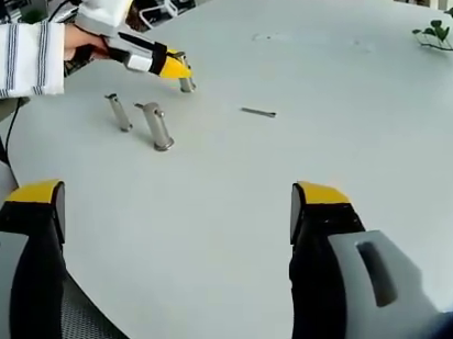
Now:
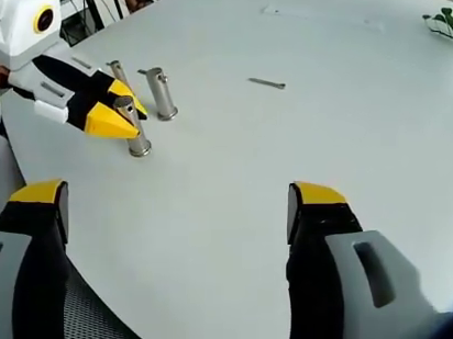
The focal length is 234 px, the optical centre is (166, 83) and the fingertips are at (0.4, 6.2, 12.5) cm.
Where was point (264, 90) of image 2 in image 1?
[256, 119]
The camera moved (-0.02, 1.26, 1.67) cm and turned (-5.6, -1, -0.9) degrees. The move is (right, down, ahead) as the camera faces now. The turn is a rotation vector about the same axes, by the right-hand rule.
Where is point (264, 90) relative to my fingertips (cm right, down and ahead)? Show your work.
Match in image 1: (256, 119)
Lens distortion: small
With the camera's turn undone = (256, 119) rotated by (5.6, 1, 0.9) degrees = (259, 97)
Parallax in y = 97 - 90 = 7 px, too small to triangulate
Depth ≈ 28.2 cm
Right of the camera ≈ 12.6 cm
Down from the camera ≈ 0.9 cm
From the fingertips = (right, down, depth) - fingertips = (12.6, 0.9, 28.2) - (0.4, 6.2, 12.5) = (12.2, -5.3, 15.7) cm
Between the fingers? no
